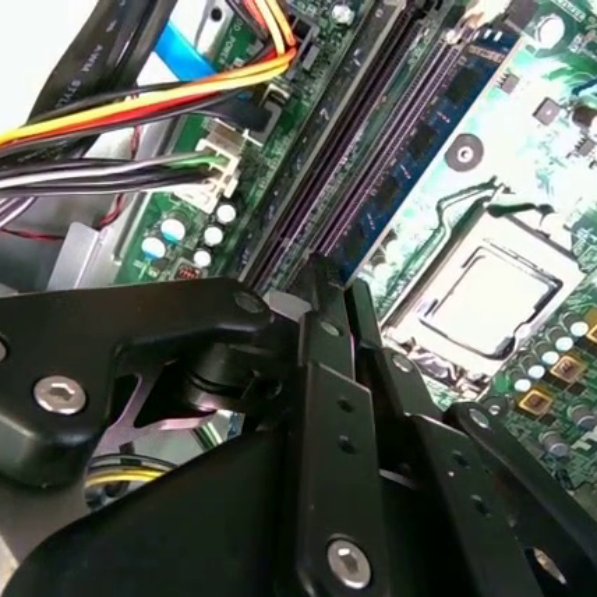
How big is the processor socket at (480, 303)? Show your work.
Actual size: about 5.5 cm
Edge pixels: (440, 357), (536, 230)
Size in pixels = sqrt((536 - 440)^2 + (357 - 230)^2) = 159 px
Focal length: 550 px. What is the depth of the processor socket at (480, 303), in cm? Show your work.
Depth = focal length * actual size / size in pixels = 550 * 5.5 / 159 = 19.0 cm
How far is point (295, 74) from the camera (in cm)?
15.7
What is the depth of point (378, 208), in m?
0.172
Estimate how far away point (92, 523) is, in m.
0.064
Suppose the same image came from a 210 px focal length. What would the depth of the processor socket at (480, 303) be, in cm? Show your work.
Depth = focal length * actual size / size in pixels = 210 * 5.5 / 159 = 7.3 cm
